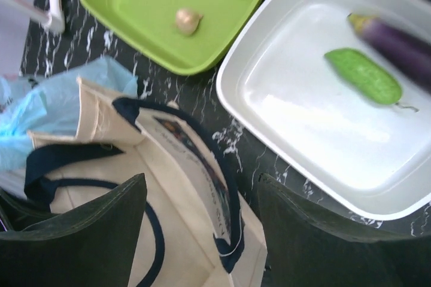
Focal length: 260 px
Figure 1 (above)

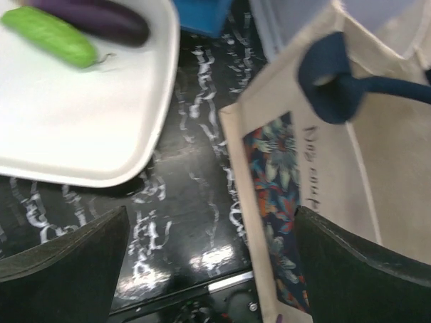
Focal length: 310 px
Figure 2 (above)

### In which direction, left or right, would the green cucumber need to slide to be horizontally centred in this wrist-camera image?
right

